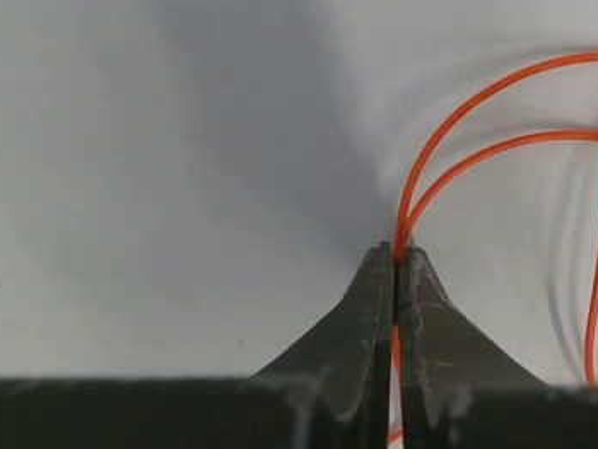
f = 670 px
(1) distance camera the spot at pixel (x=470, y=69)
Solution: 133 millimeters.
(2) I'd like the distance from the camera to the spot at pixel (x=407, y=139).
Solution: 141 millimeters.
(3) Camera-to-spot at pixel (x=318, y=304) range?
Solution: 162 millimeters.
(4) How far away does the spot at pixel (x=590, y=0) sit from the point where this was shot?
Solution: 124 millimeters.
(5) I'd like the distance from the camera to the spot at pixel (x=422, y=233).
Solution: 150 millimeters.
(6) I'd like the distance from the camera to the spot at pixel (x=542, y=354).
Solution: 159 millimeters.
